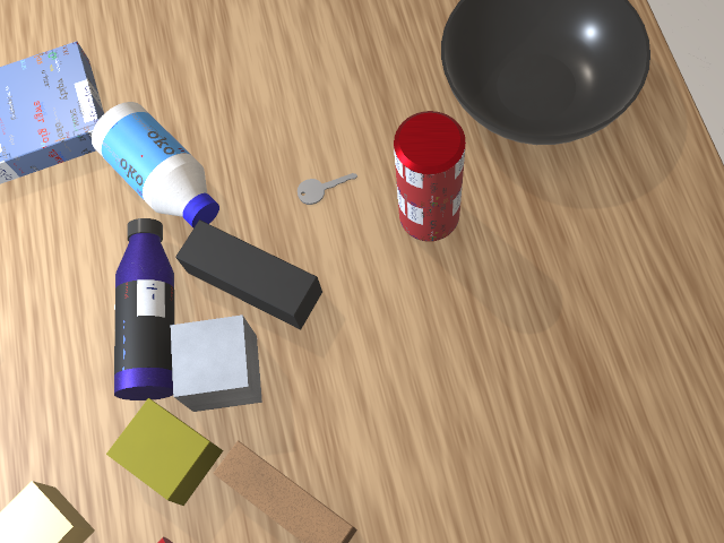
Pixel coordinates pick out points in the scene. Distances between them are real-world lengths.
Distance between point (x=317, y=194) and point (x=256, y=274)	11 centimeters
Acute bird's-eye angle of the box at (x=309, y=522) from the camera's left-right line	36 deg
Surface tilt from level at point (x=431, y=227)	90 deg
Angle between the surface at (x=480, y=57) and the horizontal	40 deg
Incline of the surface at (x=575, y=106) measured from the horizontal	11 deg
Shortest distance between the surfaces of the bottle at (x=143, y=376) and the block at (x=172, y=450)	1 centimeter
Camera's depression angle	69 deg
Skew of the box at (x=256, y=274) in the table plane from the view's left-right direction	28 deg
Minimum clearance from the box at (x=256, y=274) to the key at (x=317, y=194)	7 centimeters
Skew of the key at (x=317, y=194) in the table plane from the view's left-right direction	11 deg
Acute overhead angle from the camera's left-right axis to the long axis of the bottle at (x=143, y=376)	85 deg
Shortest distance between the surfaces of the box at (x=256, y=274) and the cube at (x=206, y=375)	2 centimeters
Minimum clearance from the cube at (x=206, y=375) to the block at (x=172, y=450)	1 centimeter
